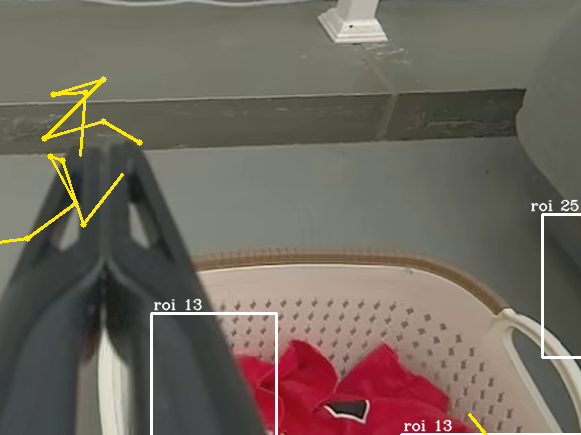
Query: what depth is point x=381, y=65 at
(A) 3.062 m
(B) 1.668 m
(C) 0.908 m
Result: C
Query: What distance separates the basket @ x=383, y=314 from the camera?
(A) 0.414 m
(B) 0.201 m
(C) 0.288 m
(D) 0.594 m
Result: D
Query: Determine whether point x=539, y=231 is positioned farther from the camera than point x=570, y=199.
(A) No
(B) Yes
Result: B
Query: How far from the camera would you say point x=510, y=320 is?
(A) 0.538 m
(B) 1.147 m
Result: A
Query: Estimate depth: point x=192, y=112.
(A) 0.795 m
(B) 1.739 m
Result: A
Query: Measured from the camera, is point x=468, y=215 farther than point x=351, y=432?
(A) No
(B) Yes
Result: B
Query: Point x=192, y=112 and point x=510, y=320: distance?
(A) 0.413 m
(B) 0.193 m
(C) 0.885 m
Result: A
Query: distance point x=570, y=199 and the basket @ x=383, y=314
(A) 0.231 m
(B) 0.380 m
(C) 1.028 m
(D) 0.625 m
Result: A
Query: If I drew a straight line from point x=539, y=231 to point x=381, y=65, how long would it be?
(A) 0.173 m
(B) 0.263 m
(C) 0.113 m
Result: B
